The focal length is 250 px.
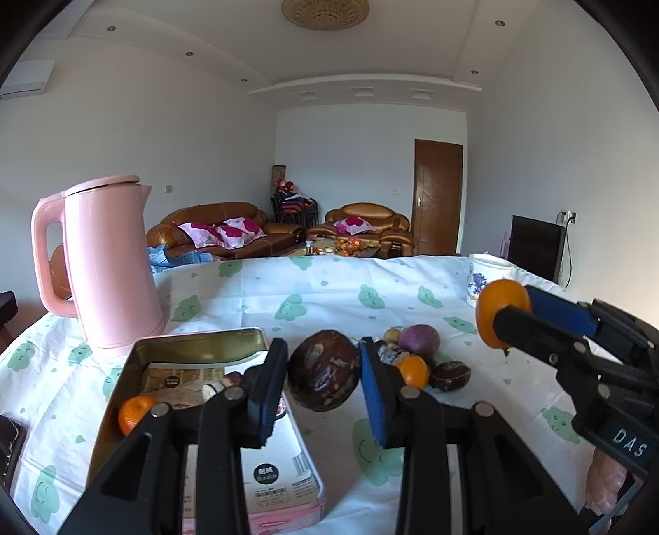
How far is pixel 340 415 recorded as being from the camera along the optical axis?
0.672 feet

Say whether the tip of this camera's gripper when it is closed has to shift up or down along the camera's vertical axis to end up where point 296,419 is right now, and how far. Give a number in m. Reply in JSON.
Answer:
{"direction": "down", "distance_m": 0.087}

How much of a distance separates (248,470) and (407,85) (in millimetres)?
4271

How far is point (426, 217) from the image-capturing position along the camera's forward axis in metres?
4.01

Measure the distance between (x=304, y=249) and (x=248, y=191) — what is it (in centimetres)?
231.7

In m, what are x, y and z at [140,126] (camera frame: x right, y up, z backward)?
(-1.905, 1.622, -1.729)

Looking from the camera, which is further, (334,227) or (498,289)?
(334,227)

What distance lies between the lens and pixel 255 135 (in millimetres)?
3692

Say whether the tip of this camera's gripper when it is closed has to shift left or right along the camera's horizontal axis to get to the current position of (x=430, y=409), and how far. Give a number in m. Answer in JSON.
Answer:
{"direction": "right", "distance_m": 0.034}

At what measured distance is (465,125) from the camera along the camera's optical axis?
3284mm

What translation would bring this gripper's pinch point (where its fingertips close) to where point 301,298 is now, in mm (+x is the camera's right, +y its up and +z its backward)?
(-36, 5, -294)

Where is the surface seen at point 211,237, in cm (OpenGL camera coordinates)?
(-108.9, 43.5, -227.9)

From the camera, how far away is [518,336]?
0.09 metres

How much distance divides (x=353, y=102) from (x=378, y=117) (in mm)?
543

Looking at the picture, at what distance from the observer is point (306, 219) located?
13.536 ft

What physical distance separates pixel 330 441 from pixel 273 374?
0.432ft

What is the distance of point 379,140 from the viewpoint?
382.6cm

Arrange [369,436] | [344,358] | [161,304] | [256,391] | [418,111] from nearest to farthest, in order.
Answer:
1. [256,391]
2. [344,358]
3. [369,436]
4. [161,304]
5. [418,111]

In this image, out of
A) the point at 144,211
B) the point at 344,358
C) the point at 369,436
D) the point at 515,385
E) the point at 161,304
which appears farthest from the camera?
the point at 144,211

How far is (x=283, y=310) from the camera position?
15.76 inches

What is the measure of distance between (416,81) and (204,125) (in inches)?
119.89

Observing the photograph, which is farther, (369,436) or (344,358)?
(369,436)

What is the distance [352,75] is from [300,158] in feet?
6.21

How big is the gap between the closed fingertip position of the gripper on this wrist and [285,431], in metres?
0.11

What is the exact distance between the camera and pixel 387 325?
0.37 m

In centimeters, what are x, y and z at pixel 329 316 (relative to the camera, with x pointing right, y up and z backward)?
(1.1, -5.4, -38.8)

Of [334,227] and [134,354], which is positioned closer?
[134,354]
